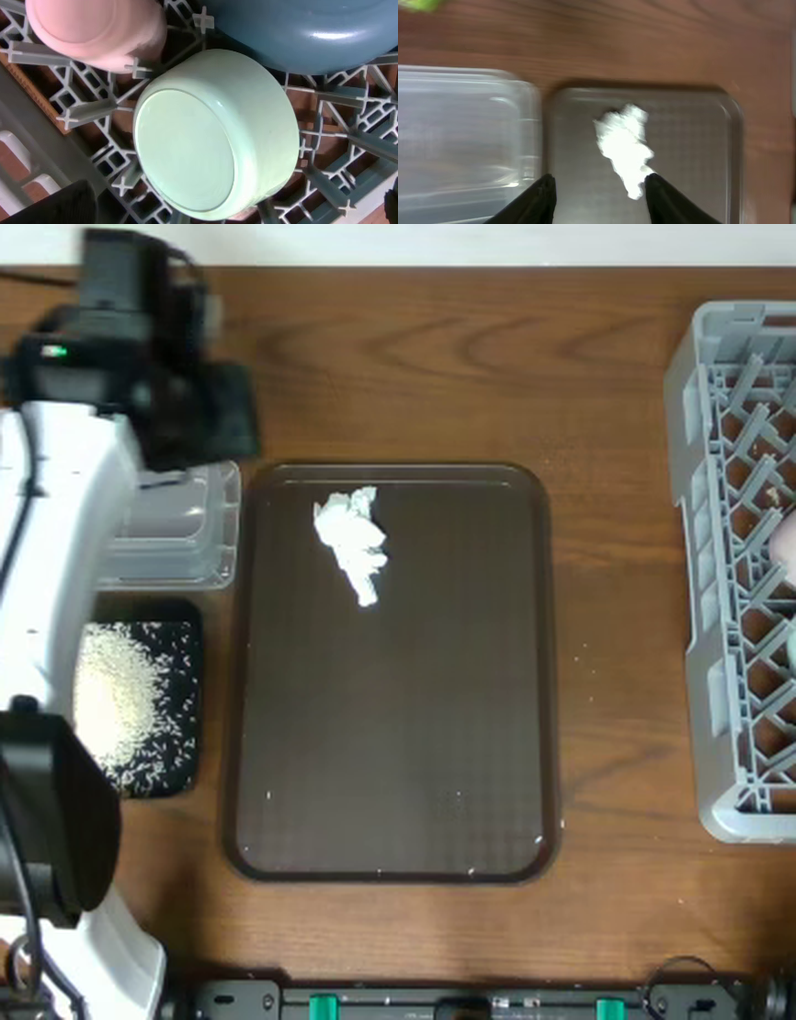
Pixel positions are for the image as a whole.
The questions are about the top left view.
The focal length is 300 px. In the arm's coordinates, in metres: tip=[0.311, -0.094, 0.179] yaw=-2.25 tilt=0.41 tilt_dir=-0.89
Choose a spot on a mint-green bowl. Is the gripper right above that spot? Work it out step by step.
Mint-green bowl: pixel (217, 142)
Spot straight below the gripper: (226, 153)
Offset right in the picture ≈ -0.004 m
Offset up in the picture ≈ 0.005 m
Picture right, in the arm's axes = (cos(yaw), sin(yaw)) = (cos(-2.25), sin(-2.25)) = (-0.628, -0.778)
Picture up, in the arm's axes = (-sin(yaw), cos(yaw)) = (0.778, -0.628)
Move = offset right × picture right + offset up × picture up = -0.004 × (-0.628, -0.778) + 0.005 × (0.778, -0.628) = (0.006, 0.000) m
New position = tip + move = (0.311, -0.094) + (0.006, 0.000) = (0.317, -0.094) m
Length of the move = √(0.006² + 0.000²) = 0.006 m
Lined up (within 0.02 m)? 0.006 < 0.02, so yes
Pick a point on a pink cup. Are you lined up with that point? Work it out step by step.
Pink cup: pixel (93, 9)
Spot straight below the gripper: (226, 153)
Offset right in the picture ≈ -0.073 m
Offset up in the picture ≈ 0.080 m
Picture right, in the arm's axes = (cos(yaw), sin(yaw)) = (cos(-2.25), sin(-2.25)) = (-0.628, -0.778)
Picture up, in the arm's axes = (-sin(yaw), cos(yaw)) = (0.778, -0.628)
Move = offset right × picture right + offset up × picture up = -0.073 × (-0.628, -0.778) + 0.080 × (0.778, -0.628) = (0.108, 0.007) m
New position = tip + move = (0.311, -0.094) + (0.108, 0.007) = (0.419, -0.087) m
Length of the move = √(0.108² + 0.007²) = 0.108 m
Lined up (within 0.02 m)? 0.108 ≥ 0.02, so no
